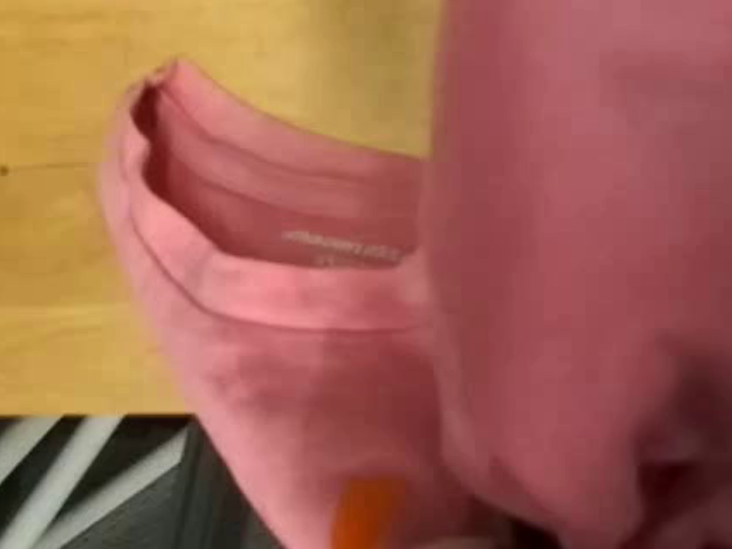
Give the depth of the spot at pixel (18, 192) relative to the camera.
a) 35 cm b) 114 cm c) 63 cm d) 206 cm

c

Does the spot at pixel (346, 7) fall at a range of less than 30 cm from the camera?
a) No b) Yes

a

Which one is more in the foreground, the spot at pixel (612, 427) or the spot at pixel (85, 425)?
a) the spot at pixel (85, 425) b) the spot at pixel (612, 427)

b

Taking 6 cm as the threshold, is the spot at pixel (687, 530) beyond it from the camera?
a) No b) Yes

b

